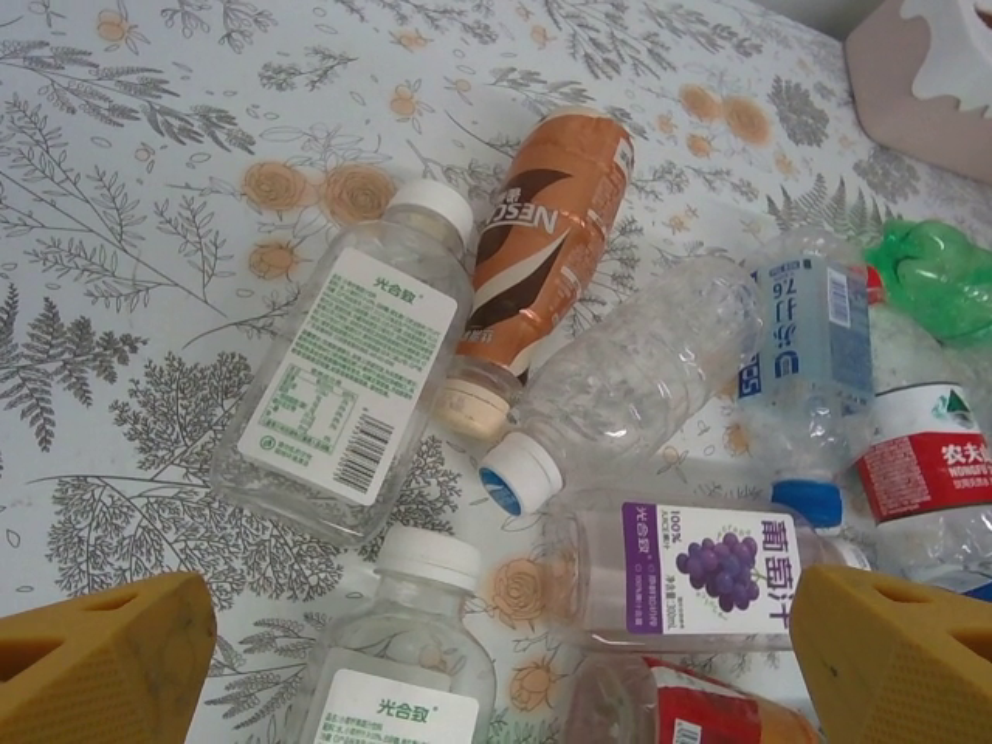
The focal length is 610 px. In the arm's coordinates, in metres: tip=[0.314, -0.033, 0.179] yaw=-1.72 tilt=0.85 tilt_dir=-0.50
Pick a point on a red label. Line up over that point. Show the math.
Red label: pixel (932, 471)
Going straight down, the gripper lands at: (349, 596)
Offset right in the picture ≈ 0.279 m
Offset up in the picture ≈ 0.054 m
Picture right, in the arm's axes = (cos(yaw), sin(yaw)) = (cos(-1.72), sin(-1.72)) = (-0.149, -0.989)
Picture up, in the arm's axes = (-sin(yaw), cos(yaw)) = (0.989, -0.149)
Move = offset right · picture right + offset up · picture up = 0.279 · (-0.149, -0.989) + 0.054 · (0.989, -0.149) = (0.012, -0.284) m
Target = tip + move = (0.314, -0.033) + (0.012, -0.284) = (0.326, -0.317) m
Distance to move = √(0.012² + (-0.284)²) = 0.284 m
Lined up to begin with (within 0.02 m)? 0.284 ≥ 0.02, so no
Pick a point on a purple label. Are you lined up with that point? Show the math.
Purple label: pixel (642, 551)
Going straight down, the gripper lands at: (349, 596)
Offset right in the picture ≈ 0.113 m
Offset up in the picture ≈ 0.016 m
Picture right, in the arm's axes = (cos(yaw), sin(yaw)) = (cos(-1.72), sin(-1.72)) = (-0.149, -0.989)
Picture up, in the arm's axes = (-sin(yaw), cos(yaw)) = (0.989, -0.149)
Move = offset right · picture right + offset up · picture up = 0.113 · (-0.149, -0.989) + 0.016 · (0.989, -0.149) = (-0.001, -0.114) m
Target = tip + move = (0.314, -0.033) + (-0.001, -0.114) = (0.313, -0.147) m
Distance to move = √((-0.001)² + (-0.114)²) = 0.114 m
Lined up (within 0.02 m)? 0.114 ≥ 0.02, so no
